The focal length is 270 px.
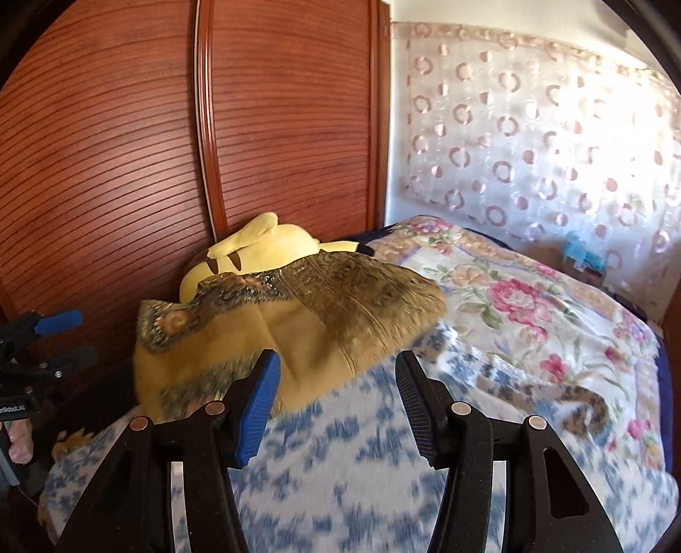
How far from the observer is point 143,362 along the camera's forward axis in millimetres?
222

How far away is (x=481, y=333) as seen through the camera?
658 mm

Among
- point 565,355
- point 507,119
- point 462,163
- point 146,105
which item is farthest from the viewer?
point 462,163

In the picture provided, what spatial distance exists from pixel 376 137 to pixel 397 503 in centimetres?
113.8

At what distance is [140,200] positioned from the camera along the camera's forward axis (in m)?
0.54

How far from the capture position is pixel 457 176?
1.61 m

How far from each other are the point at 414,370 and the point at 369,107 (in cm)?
107.8

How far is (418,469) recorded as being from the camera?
17.1cm

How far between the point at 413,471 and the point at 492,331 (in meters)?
0.61

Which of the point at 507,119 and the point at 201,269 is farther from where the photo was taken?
the point at 507,119

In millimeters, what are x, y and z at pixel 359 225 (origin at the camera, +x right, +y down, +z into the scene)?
(80, -214, 1136)

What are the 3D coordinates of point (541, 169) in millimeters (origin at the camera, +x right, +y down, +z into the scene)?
(1175, -650, 1189)

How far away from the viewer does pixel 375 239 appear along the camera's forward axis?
1106 millimetres

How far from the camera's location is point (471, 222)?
1.67 meters

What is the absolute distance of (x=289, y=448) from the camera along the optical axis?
0.630ft

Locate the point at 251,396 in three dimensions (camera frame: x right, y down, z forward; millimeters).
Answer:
(-30, 40, 81)

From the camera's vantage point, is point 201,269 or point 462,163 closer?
point 201,269

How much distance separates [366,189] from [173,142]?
29.93 inches

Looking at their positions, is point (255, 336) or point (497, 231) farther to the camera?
point (497, 231)

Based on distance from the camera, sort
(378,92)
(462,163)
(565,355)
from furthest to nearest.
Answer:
(462,163) → (378,92) → (565,355)

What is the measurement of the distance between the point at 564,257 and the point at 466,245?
0.81 metres

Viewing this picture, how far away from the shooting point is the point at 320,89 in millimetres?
741
